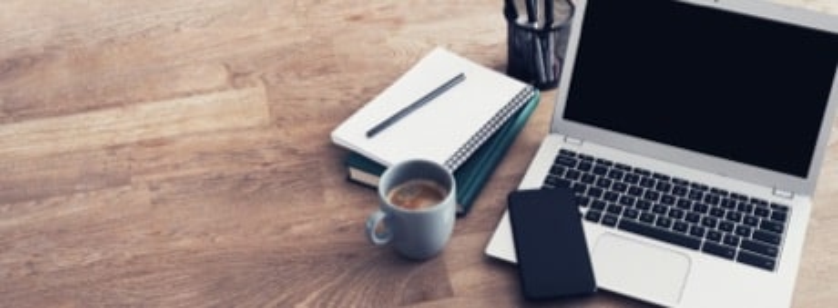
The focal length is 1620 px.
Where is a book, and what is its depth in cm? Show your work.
Pixel: (438, 115)
Endpoints: (334, 143), (531, 86)
Size in pixels = √((531 − 334)² + (143 − 86)²) = 205 px
Actual size ≈ 24.4 cm
Depth = focal length × actual size ÷ size in pixels = 1620 × 24.4 ÷ 205 = 192.8 cm
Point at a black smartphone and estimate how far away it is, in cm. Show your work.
Pixel: (551, 245)
Endpoints: (534, 190), (565, 296)
Size in pixels = √((565 − 534)² + (296 − 190)²) = 110 px
Actual size ≈ 12.1 cm
Depth = focal length × actual size ÷ size in pixels = 1620 × 12.1 ÷ 110 = 178.2 cm
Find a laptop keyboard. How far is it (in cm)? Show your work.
Pixel: (673, 208)
Endpoints: (551, 172), (782, 241)
Size in pixels = √((782 − 551)² + (241 − 172)²) = 241 px
Actual size ≈ 27.1 cm
Depth = focal length × actual size ÷ size in pixels = 1620 × 27.1 ÷ 241 = 182.2 cm
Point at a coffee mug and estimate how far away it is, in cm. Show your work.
Pixel: (414, 208)
Endpoints: (401, 254), (429, 161)
Size in pixels = √((429 − 401)² + (254 − 161)²) = 97 px
Actual size ≈ 10.6 cm
Depth = focal length × actual size ÷ size in pixels = 1620 × 10.6 ÷ 97 = 177.0 cm
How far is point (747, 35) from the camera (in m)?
1.776
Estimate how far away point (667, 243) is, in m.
1.793
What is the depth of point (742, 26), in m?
1.775
